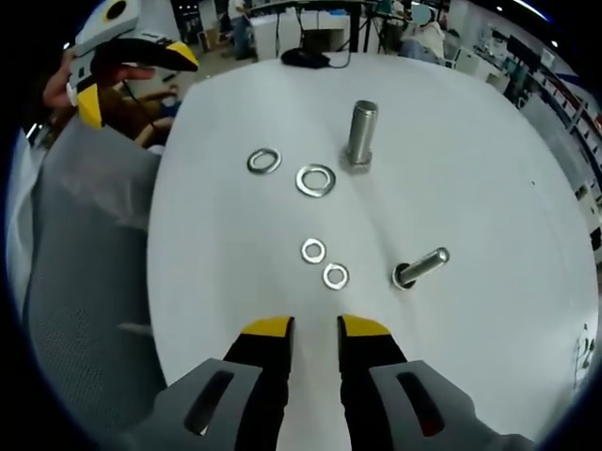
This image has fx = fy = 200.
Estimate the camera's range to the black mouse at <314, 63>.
About 29 cm.
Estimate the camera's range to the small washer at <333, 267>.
About 14 cm.
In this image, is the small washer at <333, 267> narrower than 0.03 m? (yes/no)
Yes.
